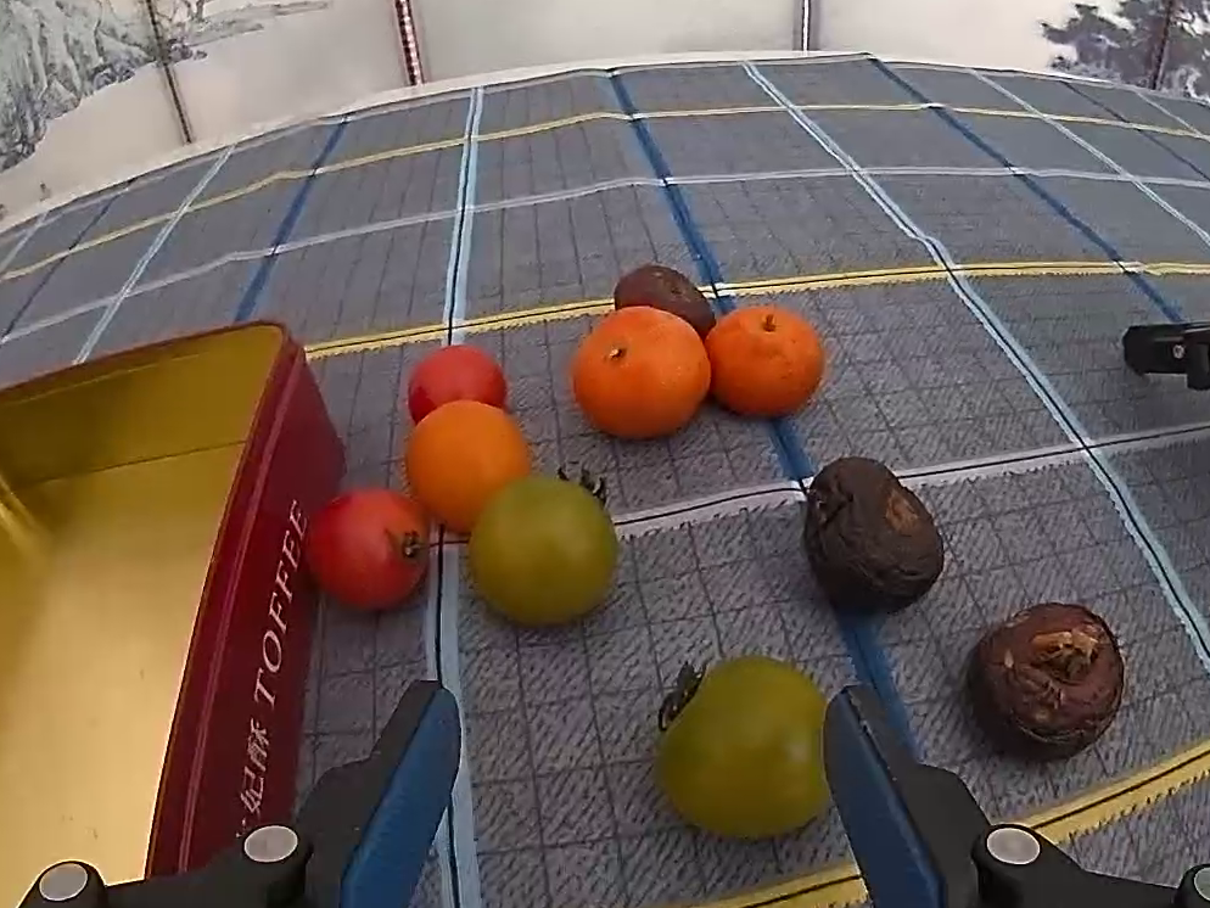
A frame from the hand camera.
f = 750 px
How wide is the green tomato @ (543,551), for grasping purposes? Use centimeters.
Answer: 3.4 centimeters.
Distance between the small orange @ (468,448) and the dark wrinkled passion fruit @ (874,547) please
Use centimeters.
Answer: 10.5 centimeters.
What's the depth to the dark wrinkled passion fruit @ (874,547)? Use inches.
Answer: 6.6 inches.
